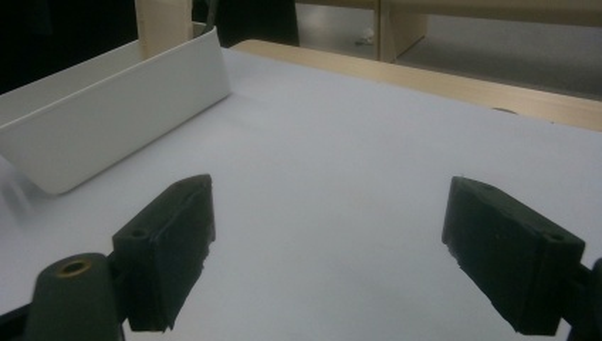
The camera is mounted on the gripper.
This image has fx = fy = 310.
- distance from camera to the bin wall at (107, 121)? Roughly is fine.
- 34 cm
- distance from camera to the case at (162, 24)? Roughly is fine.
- 42 cm
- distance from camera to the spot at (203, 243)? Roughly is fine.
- 9 cm
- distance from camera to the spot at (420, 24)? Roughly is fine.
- 204 cm
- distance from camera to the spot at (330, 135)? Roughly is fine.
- 35 cm
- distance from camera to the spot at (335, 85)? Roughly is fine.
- 44 cm
